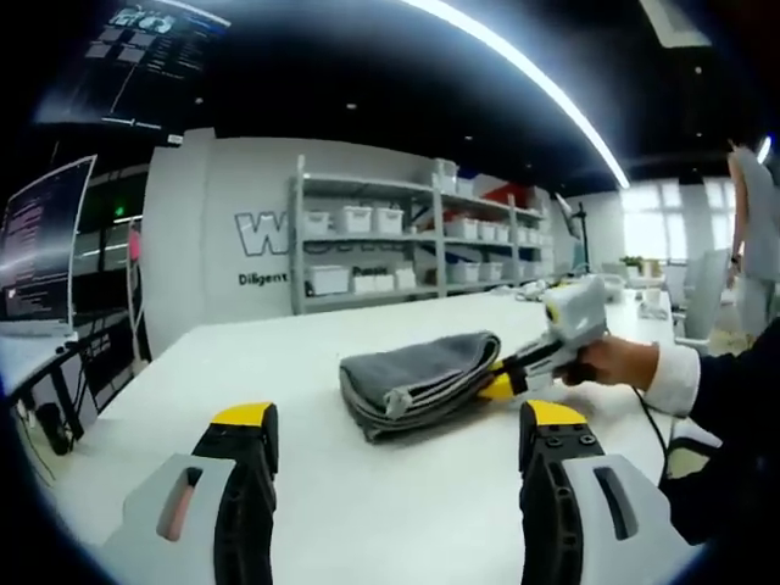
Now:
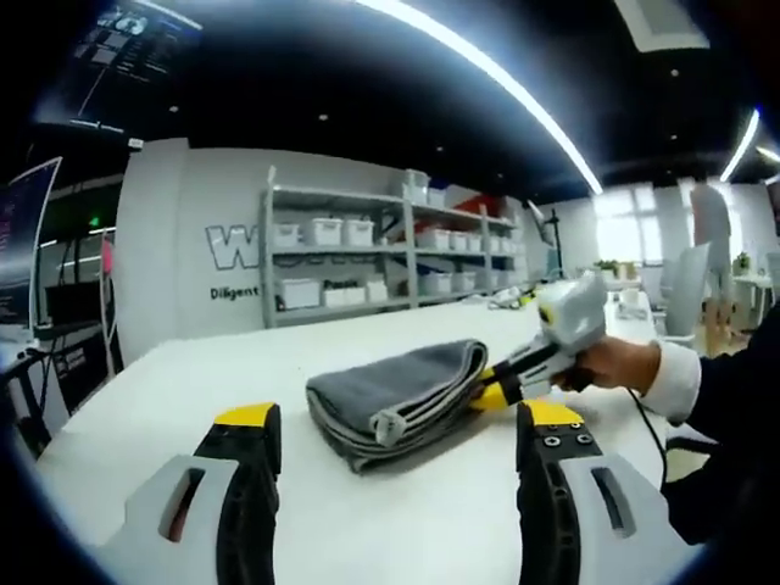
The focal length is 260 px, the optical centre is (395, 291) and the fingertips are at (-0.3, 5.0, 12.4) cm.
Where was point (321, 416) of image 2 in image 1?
[348, 391]
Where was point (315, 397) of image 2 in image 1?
[345, 375]
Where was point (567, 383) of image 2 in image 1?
[569, 377]
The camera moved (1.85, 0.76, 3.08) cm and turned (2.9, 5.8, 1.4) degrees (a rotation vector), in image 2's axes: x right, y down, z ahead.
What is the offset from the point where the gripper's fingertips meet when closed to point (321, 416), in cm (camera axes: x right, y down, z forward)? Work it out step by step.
Same point in image 1: (348, 391)
Lens distortion: too large to triangulate
Depth ≈ 25.1 cm
Right of the camera ≈ -8.0 cm
Down from the camera ≈ 13.5 cm
Offset = (right, down, depth) − fingertips = (-8.0, 13.5, 25.1) − (-0.3, 5.0, 12.4) = (-7.7, 8.5, 12.7) cm
Between the fingers? no
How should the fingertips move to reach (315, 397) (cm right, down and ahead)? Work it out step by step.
Same point in image 1: (345, 375)
Lens distortion: too large to triangulate
Depth ≈ 26.6 cm
Right of the camera ≈ -9.0 cm
Down from the camera ≈ 12.0 cm
Offset = (right, down, depth) − fingertips = (-9.0, 12.0, 26.6) − (-0.3, 5.0, 12.4) = (-8.7, 7.0, 14.2) cm
Between the fingers? no
